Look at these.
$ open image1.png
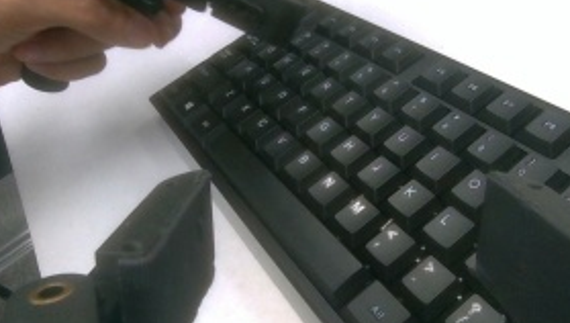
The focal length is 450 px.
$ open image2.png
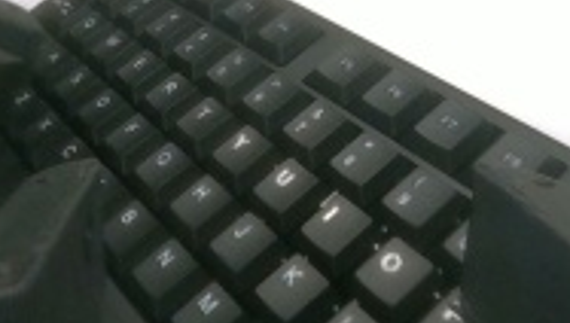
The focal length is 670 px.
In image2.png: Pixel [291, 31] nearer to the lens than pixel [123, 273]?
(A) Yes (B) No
(B) No
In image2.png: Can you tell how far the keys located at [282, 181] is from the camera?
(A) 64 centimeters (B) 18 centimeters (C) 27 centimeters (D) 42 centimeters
(B) 18 centimeters
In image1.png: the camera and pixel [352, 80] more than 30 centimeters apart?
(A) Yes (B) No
(B) No
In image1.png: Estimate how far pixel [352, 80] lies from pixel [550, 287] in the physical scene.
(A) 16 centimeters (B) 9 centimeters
(A) 16 centimeters
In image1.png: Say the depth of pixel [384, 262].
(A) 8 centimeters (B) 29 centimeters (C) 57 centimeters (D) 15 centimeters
(D) 15 centimeters
